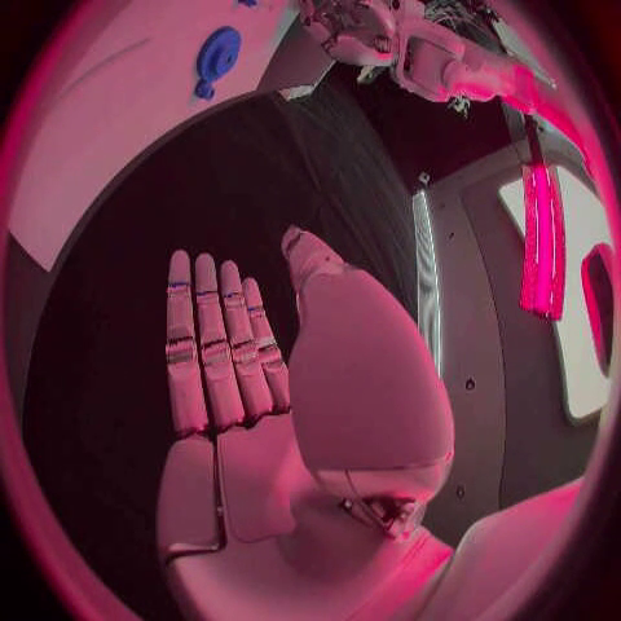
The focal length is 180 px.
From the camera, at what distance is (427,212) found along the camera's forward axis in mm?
2092

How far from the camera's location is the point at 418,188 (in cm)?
224.6
